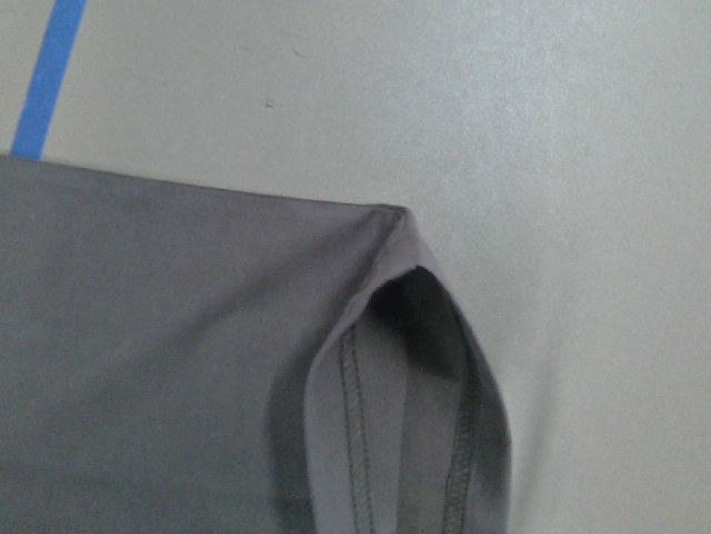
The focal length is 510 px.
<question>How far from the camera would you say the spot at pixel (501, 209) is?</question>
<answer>0.189 m.</answer>
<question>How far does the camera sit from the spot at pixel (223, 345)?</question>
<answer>0.175 m.</answer>
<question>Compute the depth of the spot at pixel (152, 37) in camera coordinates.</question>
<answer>0.178 m.</answer>
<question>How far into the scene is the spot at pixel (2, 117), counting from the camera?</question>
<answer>0.173 m.</answer>
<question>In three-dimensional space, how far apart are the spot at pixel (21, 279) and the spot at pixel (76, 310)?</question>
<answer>0.020 m.</answer>
